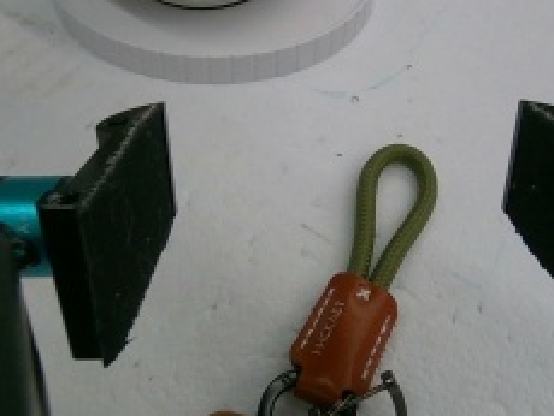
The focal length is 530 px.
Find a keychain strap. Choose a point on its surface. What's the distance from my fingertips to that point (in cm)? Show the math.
Where the fingertips would meet: pixel (339, 196), depth ~ 11.2 cm
Keychain strap: pixel (403, 155), depth ~ 20.6 cm
Ahead = object depth - fingertip depth = 20.6 - 11.2 = 9.4 cm
Right of the fingertips ~ 3.3 cm
Down from the fingertips ~ -1.1 cm
Total distance = sqrt(ahead**2 + right**2 + down**2) = sqrt(9.4**2 + 3.3**2 + (-1.1)**2) = 10.0 cm
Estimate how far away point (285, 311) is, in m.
0.166
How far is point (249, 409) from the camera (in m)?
0.147
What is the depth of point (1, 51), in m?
0.236
